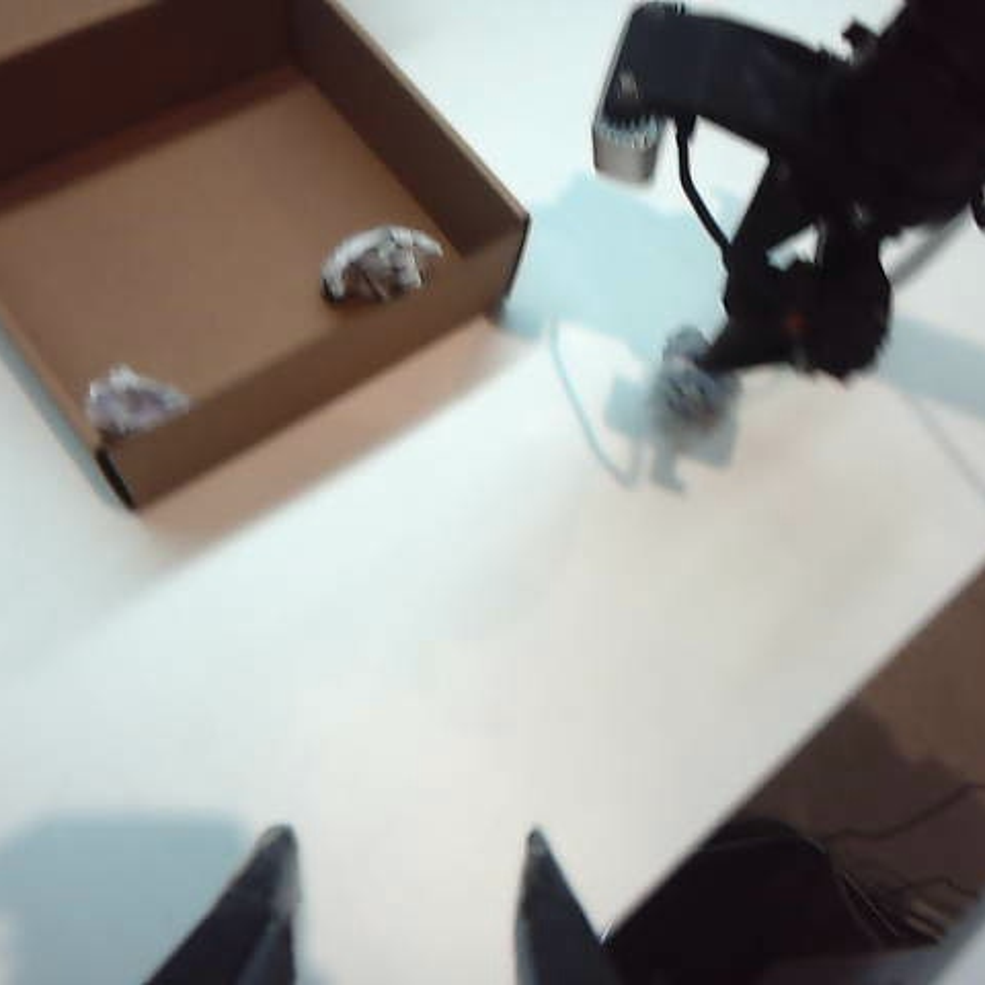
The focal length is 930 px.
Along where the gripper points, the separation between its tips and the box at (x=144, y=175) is 16.1 in.
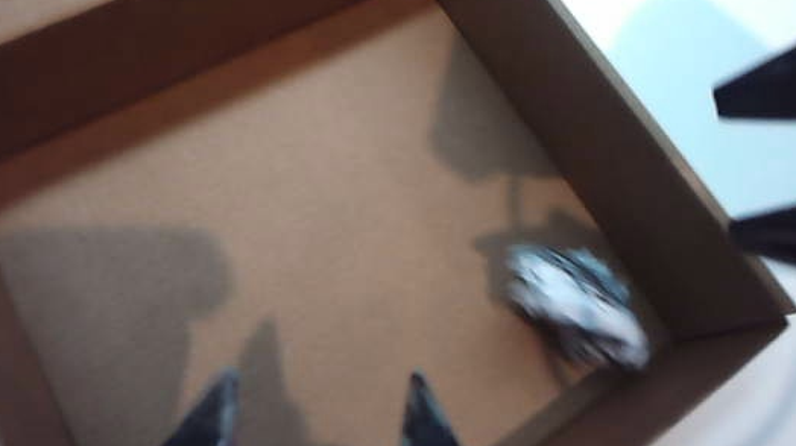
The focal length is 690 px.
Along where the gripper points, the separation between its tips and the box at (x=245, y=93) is 7.0 in.
